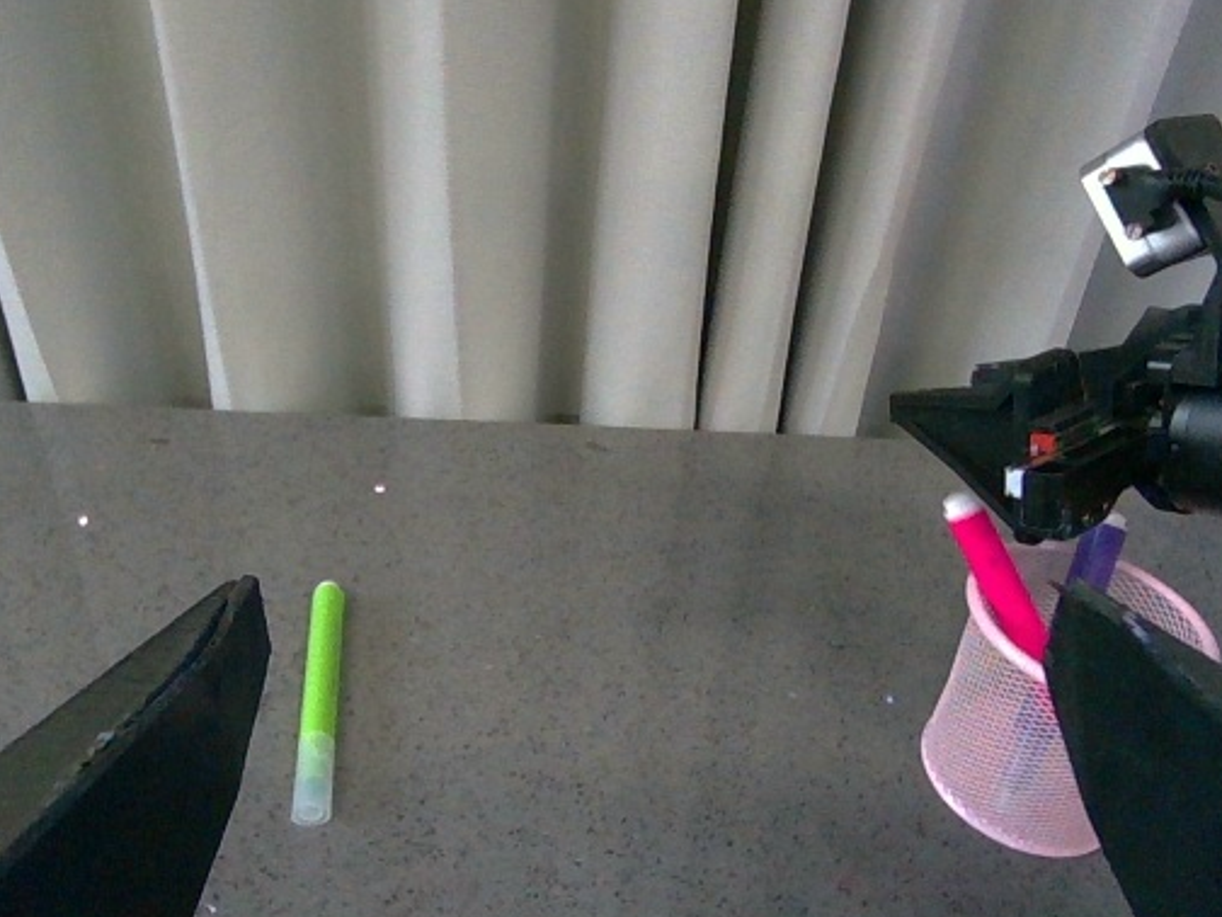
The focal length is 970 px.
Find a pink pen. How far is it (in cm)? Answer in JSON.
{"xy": [992, 571], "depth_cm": 35.8}
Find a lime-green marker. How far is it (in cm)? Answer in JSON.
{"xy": [321, 692], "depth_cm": 43.3}
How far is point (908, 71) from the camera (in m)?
0.531
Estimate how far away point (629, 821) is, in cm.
39.9
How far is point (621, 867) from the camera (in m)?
0.380
